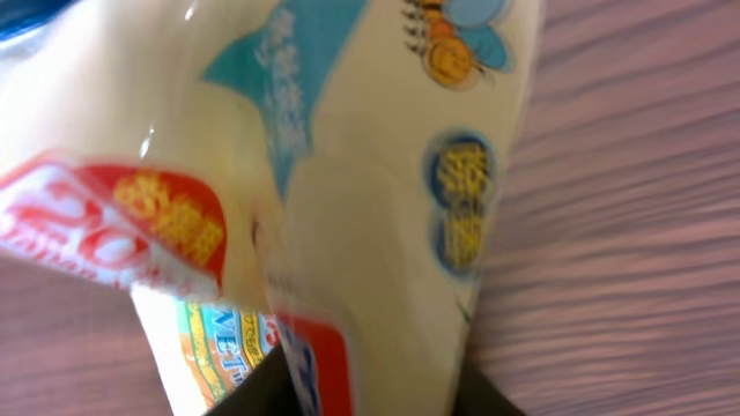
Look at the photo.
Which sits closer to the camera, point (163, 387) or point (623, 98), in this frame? point (623, 98)
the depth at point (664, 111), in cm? 10.6 cm
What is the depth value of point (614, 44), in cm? 9.9 cm
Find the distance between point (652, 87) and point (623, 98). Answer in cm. 0.8 cm
